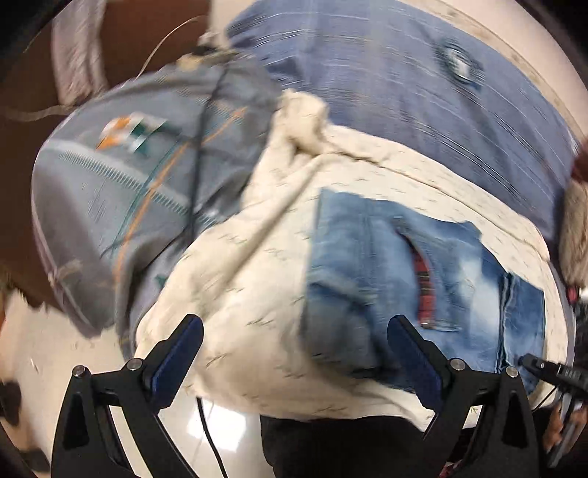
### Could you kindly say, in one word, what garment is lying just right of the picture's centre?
Jeans

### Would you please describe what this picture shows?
A two-fingered gripper is held in front of a cream patterned cloth with folded blue denim on it, with a grey striped fabric bundle to the left and a large blue cloth-covered shape behind.

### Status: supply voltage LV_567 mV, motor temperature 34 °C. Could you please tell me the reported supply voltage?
LV_567 mV

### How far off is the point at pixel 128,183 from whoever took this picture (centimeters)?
Approximately 16.3 centimeters

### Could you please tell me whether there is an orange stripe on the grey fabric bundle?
Yes, the grey fabric bundle has an orange stripe on it.

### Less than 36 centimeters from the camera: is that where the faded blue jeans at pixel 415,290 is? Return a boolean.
True

